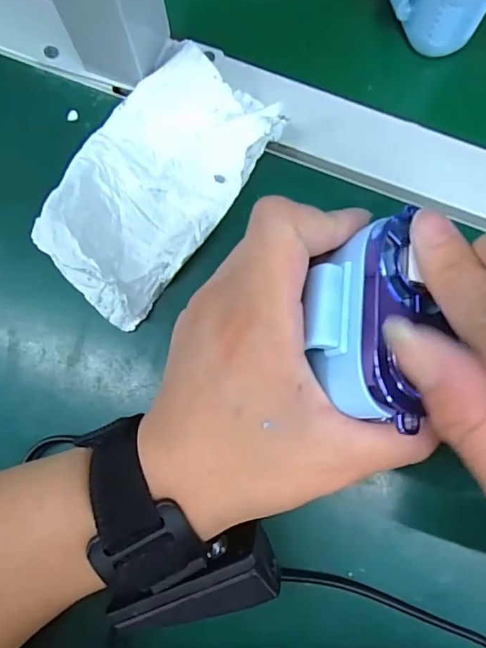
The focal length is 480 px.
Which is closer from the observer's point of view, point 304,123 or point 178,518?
point 178,518

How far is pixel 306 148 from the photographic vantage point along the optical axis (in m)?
0.268

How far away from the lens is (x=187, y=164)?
26.5cm

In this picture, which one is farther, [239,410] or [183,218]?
[183,218]

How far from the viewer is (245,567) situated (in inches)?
7.49

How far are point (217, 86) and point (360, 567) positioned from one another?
25.7 centimetres

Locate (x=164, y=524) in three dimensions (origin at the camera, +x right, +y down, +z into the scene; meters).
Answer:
(-0.027, 0.068, 0.163)

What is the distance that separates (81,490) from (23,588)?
3.6 centimetres

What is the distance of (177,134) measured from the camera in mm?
266

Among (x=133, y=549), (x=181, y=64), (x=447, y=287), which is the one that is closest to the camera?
(x=447, y=287)

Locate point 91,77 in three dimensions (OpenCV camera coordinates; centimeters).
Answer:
(-8.5, -13.8, 27.4)

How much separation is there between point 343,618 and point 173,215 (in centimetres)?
22.3

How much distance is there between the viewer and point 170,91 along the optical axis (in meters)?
0.261

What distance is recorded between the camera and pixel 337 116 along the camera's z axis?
0.890 feet

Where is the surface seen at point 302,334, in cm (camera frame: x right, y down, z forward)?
(1.9, 0.3, 15.4)

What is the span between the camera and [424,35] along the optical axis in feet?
0.882

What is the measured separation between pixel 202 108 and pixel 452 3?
139 mm

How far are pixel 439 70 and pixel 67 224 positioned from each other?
1.407 feet

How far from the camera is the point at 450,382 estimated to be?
122 mm

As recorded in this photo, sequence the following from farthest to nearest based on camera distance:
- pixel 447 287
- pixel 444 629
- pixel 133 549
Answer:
pixel 444 629 → pixel 133 549 → pixel 447 287

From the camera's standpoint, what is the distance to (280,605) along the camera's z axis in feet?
0.776

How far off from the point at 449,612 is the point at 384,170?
22.9 cm

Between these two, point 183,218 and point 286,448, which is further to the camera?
point 183,218
